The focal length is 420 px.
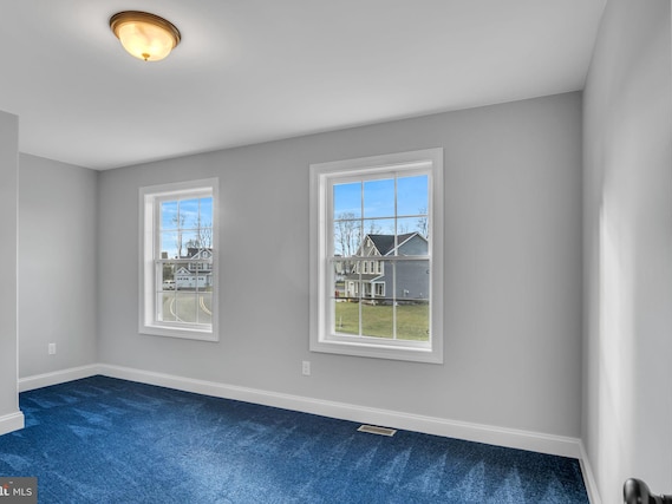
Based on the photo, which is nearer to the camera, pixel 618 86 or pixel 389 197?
pixel 618 86

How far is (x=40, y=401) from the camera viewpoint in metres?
4.12

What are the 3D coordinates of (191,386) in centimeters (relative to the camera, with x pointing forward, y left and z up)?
(444, 153, -143)

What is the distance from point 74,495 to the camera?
7.97ft

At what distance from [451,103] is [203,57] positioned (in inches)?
70.9

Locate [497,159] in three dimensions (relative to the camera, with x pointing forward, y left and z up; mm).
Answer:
(3177, -1220, 695)

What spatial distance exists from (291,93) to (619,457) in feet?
9.16

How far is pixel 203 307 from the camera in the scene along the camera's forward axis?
4.62 metres

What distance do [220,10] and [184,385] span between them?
3734 mm

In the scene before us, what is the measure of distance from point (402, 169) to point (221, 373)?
272cm

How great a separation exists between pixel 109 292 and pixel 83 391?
1.23m

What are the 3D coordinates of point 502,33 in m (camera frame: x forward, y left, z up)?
(2.28, -0.90, 1.19)

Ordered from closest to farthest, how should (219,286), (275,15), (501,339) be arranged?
1. (275,15)
2. (501,339)
3. (219,286)

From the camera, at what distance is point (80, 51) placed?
241 cm

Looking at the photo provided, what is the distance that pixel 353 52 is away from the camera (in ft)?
8.08

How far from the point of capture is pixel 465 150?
10.8 feet

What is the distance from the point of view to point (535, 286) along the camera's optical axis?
3.05m

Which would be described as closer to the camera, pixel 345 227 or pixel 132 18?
pixel 132 18

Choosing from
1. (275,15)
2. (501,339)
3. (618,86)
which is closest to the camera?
(618,86)

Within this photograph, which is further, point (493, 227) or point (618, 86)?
point (493, 227)

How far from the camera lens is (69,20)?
6.88ft

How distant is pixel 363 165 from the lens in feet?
12.0

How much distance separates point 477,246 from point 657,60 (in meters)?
2.09
